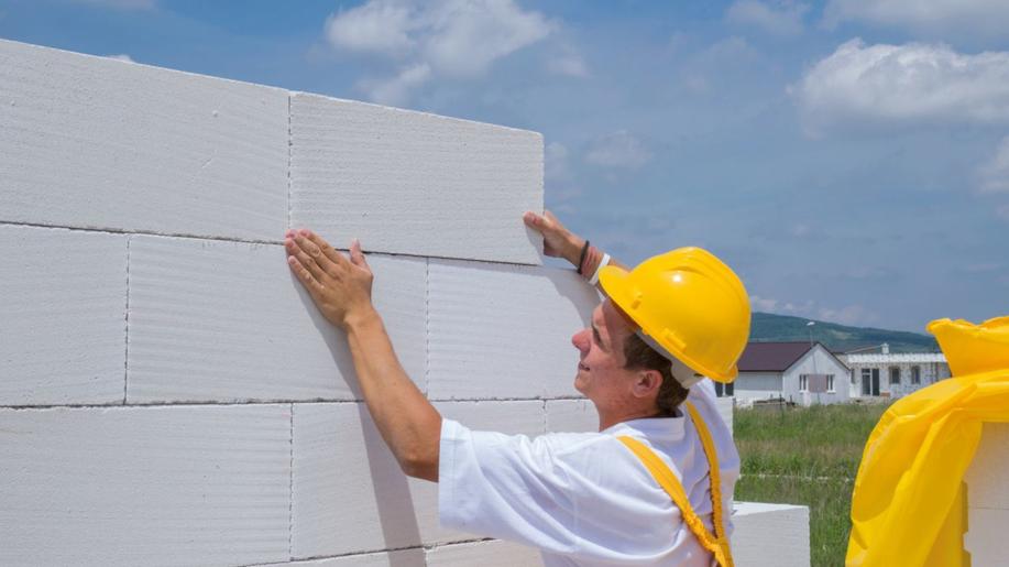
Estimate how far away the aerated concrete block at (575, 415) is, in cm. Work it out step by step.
Opposite edges: (545, 416), (597, 415)
Physical size ~ 18.4 cm
Apparent size = sqrt((597 - 545)**2 + (416 - 415)**2) = 52 px
Focal length ~ 1060 px
Distance = focal length * physical size / apparent size = 1060 * 18.4 / 52 = 375.1 cm
